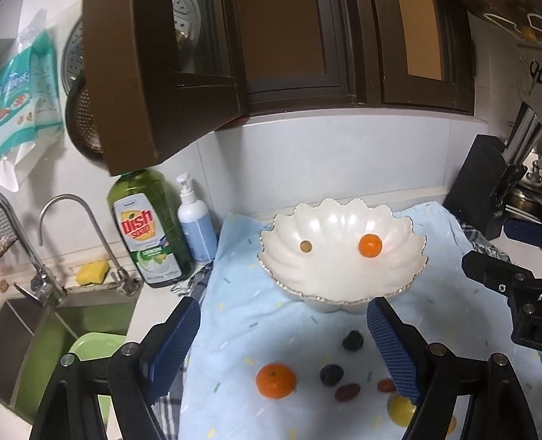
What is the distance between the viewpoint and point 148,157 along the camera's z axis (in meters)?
0.168

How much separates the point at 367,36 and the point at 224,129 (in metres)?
0.395

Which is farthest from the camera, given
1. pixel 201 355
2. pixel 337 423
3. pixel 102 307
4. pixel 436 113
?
pixel 436 113

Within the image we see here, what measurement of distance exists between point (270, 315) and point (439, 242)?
0.385 m

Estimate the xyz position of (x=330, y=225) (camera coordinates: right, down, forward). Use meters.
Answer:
(0.125, 0.011, 0.503)

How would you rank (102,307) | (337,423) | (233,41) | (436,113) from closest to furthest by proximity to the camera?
(337,423), (233,41), (102,307), (436,113)

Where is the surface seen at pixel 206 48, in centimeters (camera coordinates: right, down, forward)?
(-11.1, -28.9, 32.7)

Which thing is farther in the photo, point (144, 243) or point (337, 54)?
point (337, 54)

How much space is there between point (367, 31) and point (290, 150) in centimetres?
35.4

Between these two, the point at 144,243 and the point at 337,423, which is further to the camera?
the point at 144,243

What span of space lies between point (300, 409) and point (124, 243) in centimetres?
38.8

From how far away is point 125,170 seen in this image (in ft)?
0.573

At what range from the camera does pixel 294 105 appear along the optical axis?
0.525 meters

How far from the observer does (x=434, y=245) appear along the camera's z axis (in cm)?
42.8

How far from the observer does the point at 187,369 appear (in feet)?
0.917

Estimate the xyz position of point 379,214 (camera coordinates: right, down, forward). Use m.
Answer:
(0.221, -0.012, 0.463)

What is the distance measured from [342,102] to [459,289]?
1.595 ft

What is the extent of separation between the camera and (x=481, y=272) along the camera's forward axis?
0.347ft

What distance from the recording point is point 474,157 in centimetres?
39.0

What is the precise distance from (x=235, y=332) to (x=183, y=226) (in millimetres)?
218

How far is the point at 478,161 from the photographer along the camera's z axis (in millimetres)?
380

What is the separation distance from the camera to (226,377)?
26.8 cm

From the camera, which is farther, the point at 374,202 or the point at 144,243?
the point at 374,202
